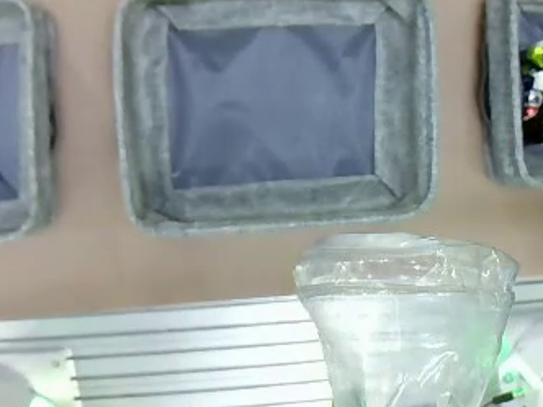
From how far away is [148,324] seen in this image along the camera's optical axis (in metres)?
0.764

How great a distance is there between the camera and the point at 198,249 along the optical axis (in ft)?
2.016

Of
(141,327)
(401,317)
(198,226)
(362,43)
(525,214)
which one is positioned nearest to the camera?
(401,317)

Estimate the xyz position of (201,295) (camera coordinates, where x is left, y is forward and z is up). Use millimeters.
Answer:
(75, 621, -95)

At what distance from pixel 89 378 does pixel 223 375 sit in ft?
0.615

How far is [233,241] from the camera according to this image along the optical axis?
2.019 ft

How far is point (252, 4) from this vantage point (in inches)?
22.27

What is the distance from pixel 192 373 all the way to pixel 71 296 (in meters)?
0.239

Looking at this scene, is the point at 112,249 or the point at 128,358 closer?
the point at 112,249

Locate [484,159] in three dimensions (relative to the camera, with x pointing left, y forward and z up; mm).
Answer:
(-232, 621, 52)

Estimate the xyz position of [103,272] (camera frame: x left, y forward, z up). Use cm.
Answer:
(17.9, 61.1, -6.9)

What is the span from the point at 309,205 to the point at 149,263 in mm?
178

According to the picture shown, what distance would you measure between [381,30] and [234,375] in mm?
485

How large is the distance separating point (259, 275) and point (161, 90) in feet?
0.707

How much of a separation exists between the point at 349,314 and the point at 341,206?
1.630 ft

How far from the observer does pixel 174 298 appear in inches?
24.42

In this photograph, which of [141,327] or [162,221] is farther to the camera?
[141,327]

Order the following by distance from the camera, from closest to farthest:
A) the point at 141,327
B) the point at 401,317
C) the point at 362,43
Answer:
the point at 401,317, the point at 362,43, the point at 141,327

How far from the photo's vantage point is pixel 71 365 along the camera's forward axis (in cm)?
75.7

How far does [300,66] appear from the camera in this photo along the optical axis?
23.18 inches

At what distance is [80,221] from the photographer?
60.1 cm

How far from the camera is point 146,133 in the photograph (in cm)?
57.6
